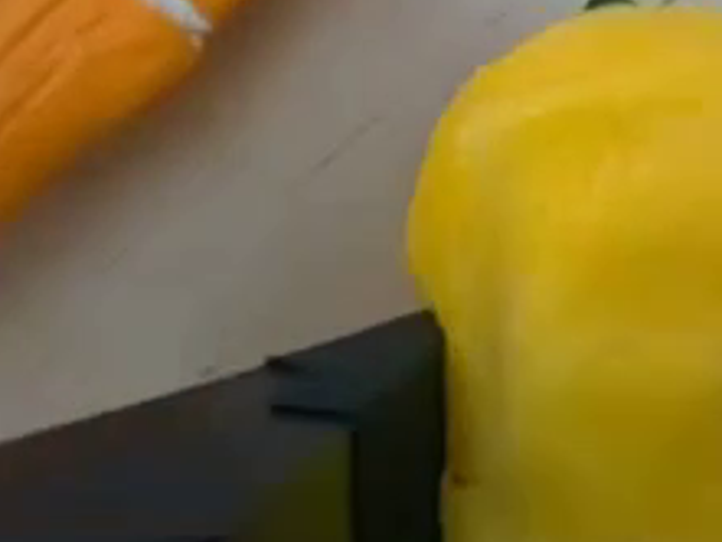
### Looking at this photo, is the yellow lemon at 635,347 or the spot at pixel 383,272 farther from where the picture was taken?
The spot at pixel 383,272

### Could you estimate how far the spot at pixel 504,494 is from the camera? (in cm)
9.1 cm

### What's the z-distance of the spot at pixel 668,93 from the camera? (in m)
0.092 m

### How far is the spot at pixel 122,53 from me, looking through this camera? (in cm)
10.6 cm

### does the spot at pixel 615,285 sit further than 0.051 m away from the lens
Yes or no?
Yes

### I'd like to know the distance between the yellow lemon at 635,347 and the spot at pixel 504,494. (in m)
0.017 m

